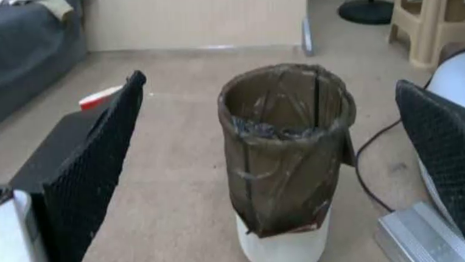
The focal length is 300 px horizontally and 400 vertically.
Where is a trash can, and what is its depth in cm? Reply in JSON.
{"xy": [287, 114], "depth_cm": 69.1}
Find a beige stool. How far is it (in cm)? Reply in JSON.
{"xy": [435, 22], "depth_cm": 123.9}
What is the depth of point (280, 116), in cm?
69.5
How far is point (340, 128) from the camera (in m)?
0.477
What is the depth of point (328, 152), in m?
0.481
